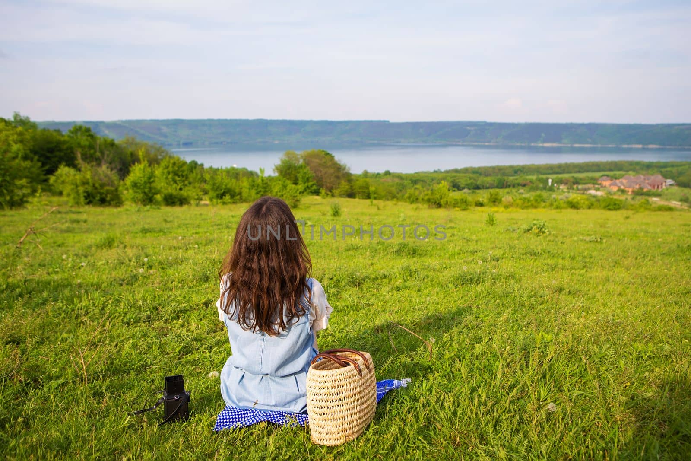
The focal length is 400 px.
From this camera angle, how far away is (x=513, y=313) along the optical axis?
4.65m

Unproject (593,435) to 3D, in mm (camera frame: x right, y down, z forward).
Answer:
(1537, 1271, 2457)

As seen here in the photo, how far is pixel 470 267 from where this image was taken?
662cm

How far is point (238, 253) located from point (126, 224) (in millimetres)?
12639

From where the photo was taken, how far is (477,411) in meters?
2.69

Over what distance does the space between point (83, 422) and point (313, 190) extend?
52.3 m

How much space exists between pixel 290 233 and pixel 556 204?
40091 mm

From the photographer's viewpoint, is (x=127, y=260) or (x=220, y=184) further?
(x=220, y=184)

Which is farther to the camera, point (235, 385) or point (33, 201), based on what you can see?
point (33, 201)

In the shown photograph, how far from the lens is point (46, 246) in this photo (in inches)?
354

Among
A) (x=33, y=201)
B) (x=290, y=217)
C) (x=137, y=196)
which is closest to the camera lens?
(x=290, y=217)

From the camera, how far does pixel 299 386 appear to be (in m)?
2.63

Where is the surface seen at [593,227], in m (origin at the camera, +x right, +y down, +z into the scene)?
(8.53, -0.09, 13.61)

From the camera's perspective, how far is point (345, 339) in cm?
413

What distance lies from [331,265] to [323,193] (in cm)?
4571

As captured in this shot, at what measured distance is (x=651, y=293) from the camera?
18.0ft

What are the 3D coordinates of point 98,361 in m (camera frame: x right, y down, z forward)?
(-2.23, 1.18, 3.57)

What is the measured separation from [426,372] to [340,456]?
45.9 inches

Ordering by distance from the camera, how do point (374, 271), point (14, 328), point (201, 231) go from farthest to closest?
point (201, 231) → point (374, 271) → point (14, 328)

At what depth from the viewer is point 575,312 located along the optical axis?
458cm

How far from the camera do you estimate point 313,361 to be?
8.31 feet

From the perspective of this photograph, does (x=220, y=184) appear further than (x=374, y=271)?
Yes

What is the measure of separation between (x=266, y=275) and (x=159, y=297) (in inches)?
132
